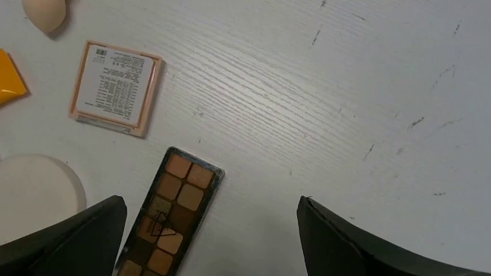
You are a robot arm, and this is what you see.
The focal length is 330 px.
<question>Distance the end effector must still advance to draw level with the brown palette?</question>
<answer>2.3 inches</answer>
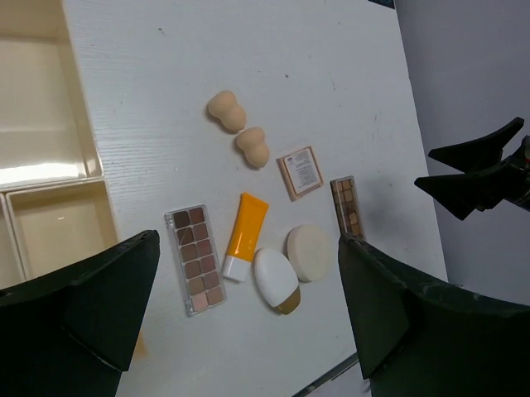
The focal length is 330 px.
<question>Distance the end effector must still advance to draw level with the tube?</question>
<answer>6.3 inches</answer>
